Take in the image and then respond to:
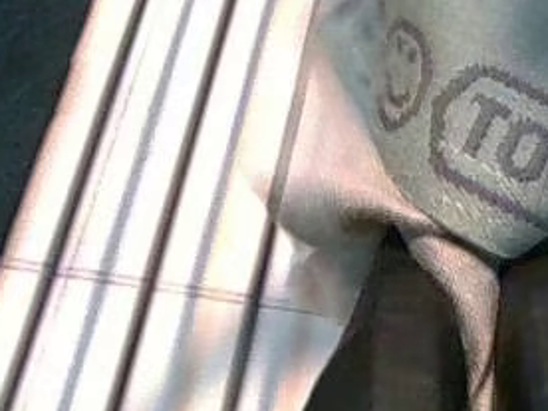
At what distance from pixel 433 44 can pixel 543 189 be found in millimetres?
18

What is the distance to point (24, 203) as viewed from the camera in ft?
3.176

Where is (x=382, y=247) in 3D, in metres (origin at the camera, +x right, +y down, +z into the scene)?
(0.011, 0.004, 0.083)

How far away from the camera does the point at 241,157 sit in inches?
36.63

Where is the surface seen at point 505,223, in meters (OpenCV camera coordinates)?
(0.024, 0.002, 0.080)

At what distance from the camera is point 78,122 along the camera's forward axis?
0.993 meters

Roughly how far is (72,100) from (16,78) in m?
0.077

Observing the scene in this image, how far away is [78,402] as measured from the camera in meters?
0.879

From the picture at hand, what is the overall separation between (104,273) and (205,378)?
168mm

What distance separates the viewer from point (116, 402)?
2.827 ft

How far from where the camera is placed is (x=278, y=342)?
0.850 metres

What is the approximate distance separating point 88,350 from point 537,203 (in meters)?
0.859

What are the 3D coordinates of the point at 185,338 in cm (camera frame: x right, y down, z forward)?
(-8.9, 13.8, 87.5)

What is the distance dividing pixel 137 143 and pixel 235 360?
0.286m

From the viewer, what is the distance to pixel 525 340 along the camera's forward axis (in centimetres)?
7.1

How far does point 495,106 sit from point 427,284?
1.9 centimetres

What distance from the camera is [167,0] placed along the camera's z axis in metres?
1.026

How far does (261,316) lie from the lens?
33.86 inches
